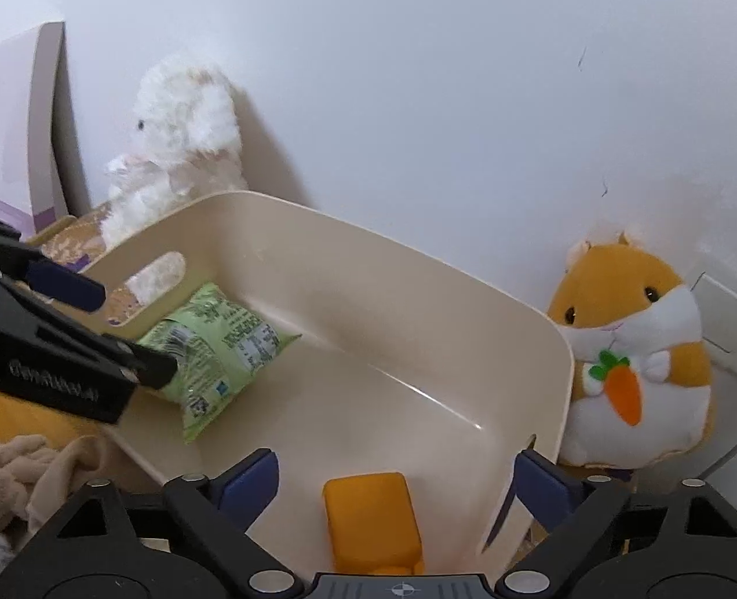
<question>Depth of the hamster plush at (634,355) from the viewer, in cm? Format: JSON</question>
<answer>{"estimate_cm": 23.1}</answer>
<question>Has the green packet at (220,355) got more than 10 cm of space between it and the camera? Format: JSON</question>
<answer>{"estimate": true}</answer>
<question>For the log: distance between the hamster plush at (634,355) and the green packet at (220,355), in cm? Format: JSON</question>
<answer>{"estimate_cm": 26.3}</answer>
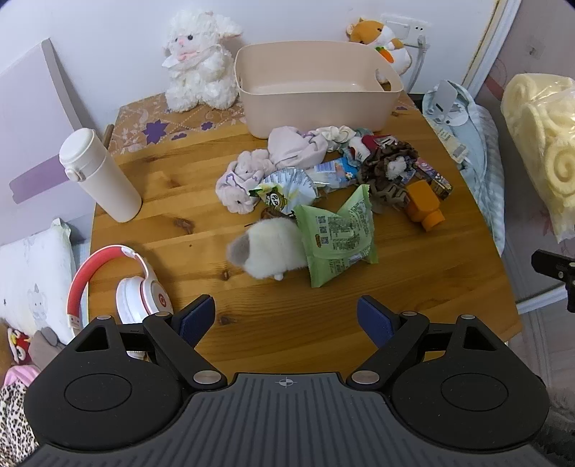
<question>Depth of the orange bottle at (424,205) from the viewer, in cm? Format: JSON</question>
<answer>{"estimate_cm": 33.5}</answer>
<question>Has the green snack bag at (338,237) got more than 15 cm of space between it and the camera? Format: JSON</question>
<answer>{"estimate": true}</answer>
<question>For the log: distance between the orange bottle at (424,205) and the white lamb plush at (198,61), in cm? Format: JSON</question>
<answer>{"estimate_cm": 45.7}</answer>
